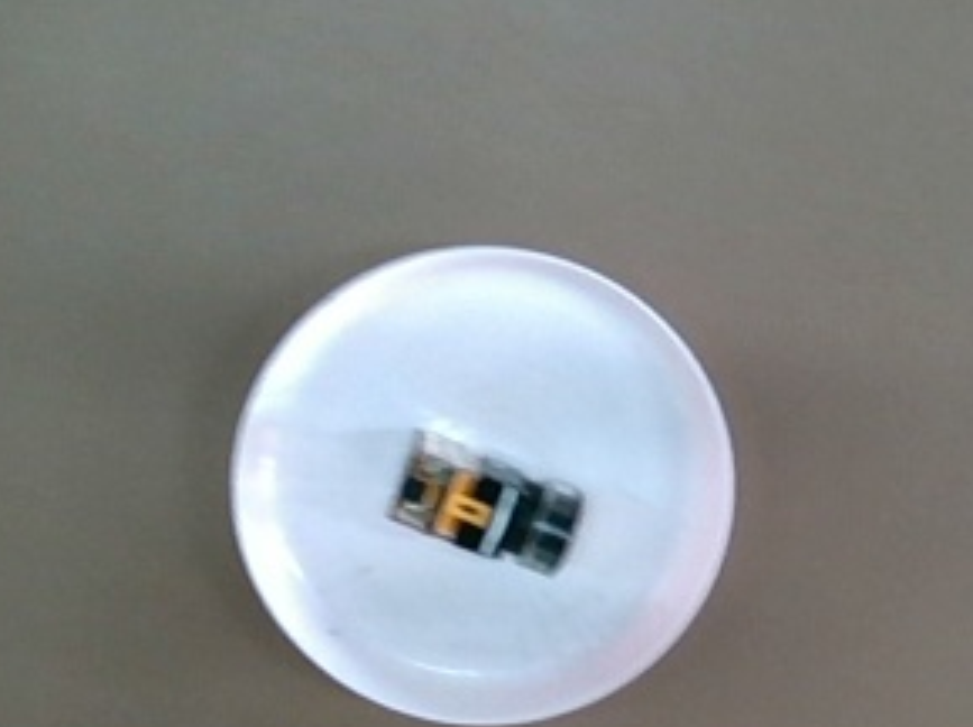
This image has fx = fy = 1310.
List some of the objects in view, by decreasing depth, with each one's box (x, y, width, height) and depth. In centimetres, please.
white round plate: [232, 249, 502, 478]; 48.9 cm
small black battery: [391, 431, 191, 145]; 48.3 cm

